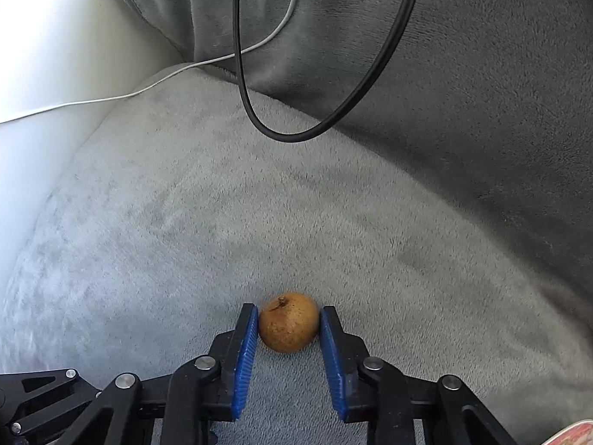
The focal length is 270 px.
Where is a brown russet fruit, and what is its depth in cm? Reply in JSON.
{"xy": [289, 320], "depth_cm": 10.9}
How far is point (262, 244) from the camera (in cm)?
14.1
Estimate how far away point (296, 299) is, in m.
0.114
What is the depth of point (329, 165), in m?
0.146
